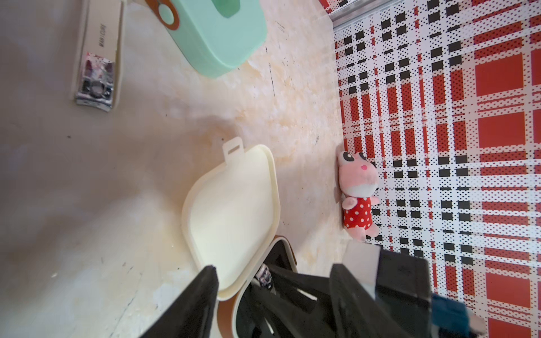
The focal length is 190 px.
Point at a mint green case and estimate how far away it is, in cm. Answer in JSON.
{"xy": [220, 32], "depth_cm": 15.5}
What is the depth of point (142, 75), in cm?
13.0
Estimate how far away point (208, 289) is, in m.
0.09
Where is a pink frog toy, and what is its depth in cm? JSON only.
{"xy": [357, 174], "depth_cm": 44.3}
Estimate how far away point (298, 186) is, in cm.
30.7
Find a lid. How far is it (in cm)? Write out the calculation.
Pixel: (232, 204)
Edges: (198, 269), (270, 150)
Apparent span = √((270 − 198)² + (269 − 150)²) = 139 px
Physical span ≈ 13.1 cm
Distance = focal length × physical span ÷ apparent span = 190 × 13.1 ÷ 139 = 17.9 cm
